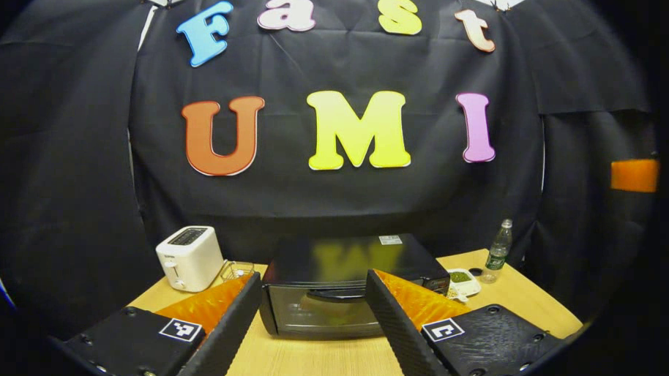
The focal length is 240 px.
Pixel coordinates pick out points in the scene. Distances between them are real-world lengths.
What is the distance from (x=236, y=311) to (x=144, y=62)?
1037 mm

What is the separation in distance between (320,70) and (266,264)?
752 mm

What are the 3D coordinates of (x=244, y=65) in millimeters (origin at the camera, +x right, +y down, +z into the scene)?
(-298, -470, 646)

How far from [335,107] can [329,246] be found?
1.572ft

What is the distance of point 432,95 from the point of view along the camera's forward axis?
71.2cm

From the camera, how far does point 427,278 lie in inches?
12.69

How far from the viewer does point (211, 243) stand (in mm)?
578

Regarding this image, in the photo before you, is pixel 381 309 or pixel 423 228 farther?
pixel 423 228

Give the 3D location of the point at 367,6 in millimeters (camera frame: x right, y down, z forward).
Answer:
(150, -794, 640)

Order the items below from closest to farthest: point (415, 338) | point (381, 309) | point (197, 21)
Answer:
point (415, 338) < point (381, 309) < point (197, 21)

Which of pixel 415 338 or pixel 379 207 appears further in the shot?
pixel 379 207

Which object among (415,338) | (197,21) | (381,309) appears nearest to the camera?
(415,338)

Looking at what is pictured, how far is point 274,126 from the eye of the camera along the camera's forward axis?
2.245ft

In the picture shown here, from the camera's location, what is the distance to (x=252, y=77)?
2.162ft

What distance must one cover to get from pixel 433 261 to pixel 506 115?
72.1 centimetres

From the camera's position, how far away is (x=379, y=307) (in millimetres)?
118

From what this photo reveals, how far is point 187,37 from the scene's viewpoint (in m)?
0.586

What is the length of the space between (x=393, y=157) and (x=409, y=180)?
96mm

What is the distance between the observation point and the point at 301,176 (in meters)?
0.698

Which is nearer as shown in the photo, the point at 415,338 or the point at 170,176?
the point at 415,338

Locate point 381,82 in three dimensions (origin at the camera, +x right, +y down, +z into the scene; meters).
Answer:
(0.165, -0.401, 0.703)

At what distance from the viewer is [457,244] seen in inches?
30.12

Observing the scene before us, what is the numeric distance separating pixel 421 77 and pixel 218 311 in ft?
2.912
